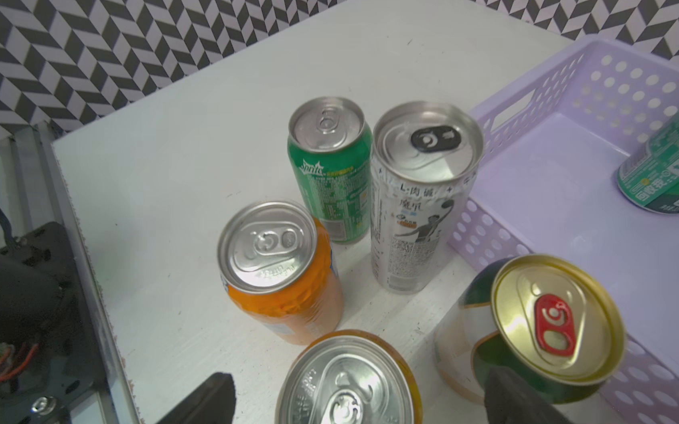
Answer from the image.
Depth check: which is nearer the camera, the surface at (195, 411) or the orange can @ (347, 393)? The surface at (195, 411)
The surface at (392, 326) is less than 0.1 metres from camera, true? No
Can you tell if the surface at (598, 214) is more than 0.1 metres away from the camera? Yes
Estimate how far from the lens the surface at (468, 293) is. 0.142 metres
